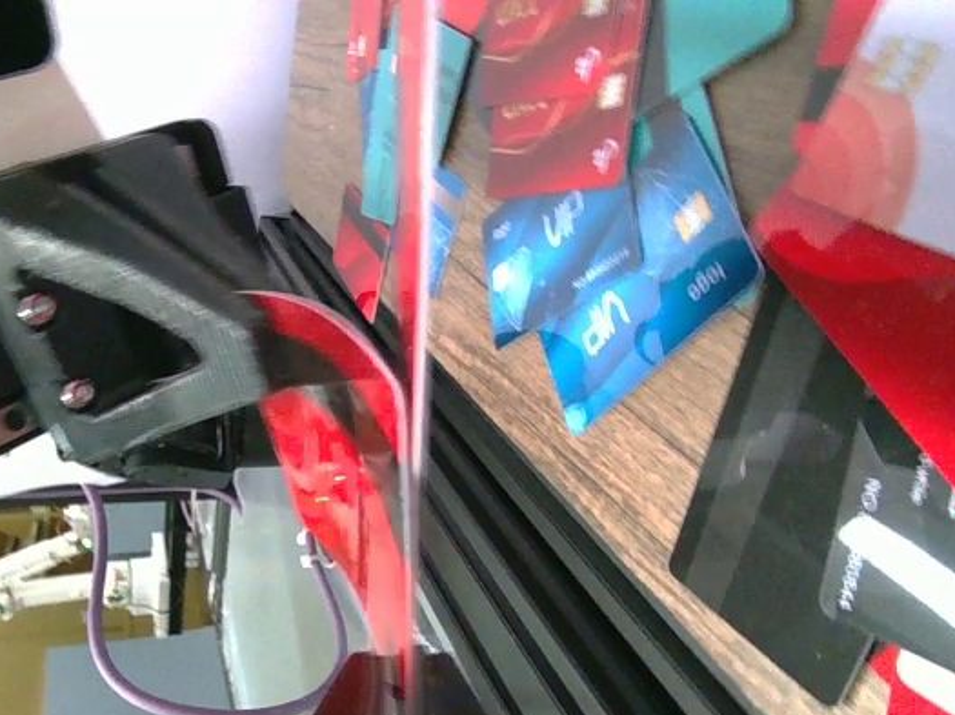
- Which side of the image would the red VIP card seen at (364,237) move toward on its way to the black card seen at (757,535), the left or the right?
(1) right (2) left
- 1
- Which is it for the red VIP card seen at (364,237) to reach the black card seen at (757,535): farther from the camera, or closer to it?
(1) closer (2) farther
- 1
- Which direction on screen, down or up, brings the red VIP card seen at (364,237) to the black card seen at (757,535)?
(1) up (2) down
- 2
